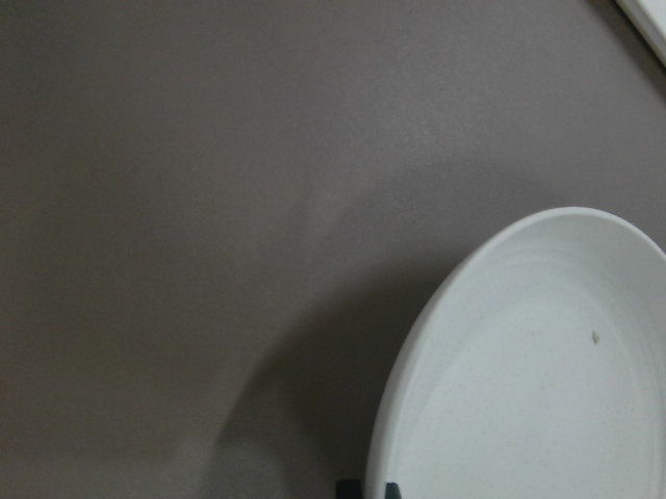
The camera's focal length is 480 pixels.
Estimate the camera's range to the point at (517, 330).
I'd estimate 0.197 metres.
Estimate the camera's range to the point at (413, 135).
I'd estimate 0.205 metres.
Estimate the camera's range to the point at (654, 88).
I'd estimate 0.280 metres.
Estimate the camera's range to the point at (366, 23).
I'd estimate 0.198 metres.
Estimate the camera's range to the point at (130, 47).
I'd estimate 0.159 metres.
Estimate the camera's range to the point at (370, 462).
I'd estimate 0.157 metres.
